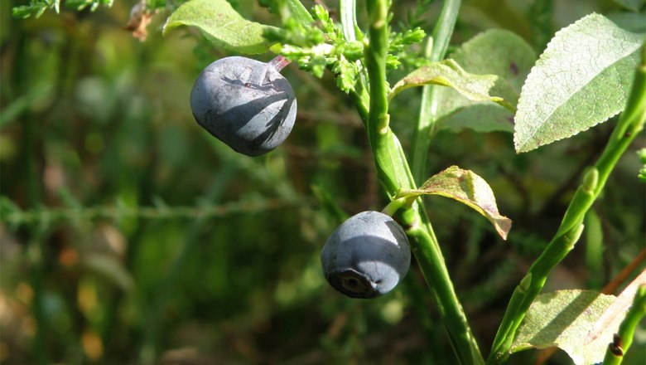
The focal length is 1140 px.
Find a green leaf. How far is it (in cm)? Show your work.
Pixel: (576, 82)
Endpoints: (517, 150), (623, 31)
Apparent size = sqrt((623 - 517)**2 + (150 - 31)**2) = 159 px
Physical size ~ 1.3 cm
Distance from the camera = focal length * physical size / apparent size = 1140 * 1.3 / 159 = 9.3 cm
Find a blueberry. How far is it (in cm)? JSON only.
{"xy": [244, 104], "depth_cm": 9.1}
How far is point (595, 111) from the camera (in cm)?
9.4
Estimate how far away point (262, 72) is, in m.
0.09
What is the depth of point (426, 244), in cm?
9.5
